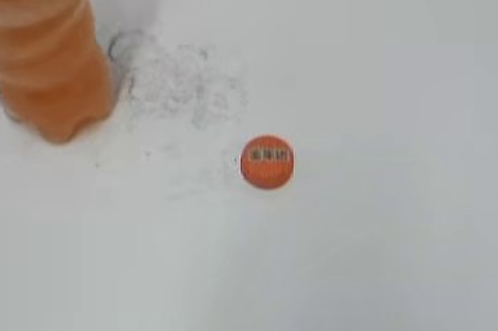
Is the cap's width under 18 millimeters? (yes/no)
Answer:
no
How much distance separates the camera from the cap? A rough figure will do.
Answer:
approx. 364 millimeters
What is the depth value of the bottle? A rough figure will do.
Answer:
approx. 324 millimeters
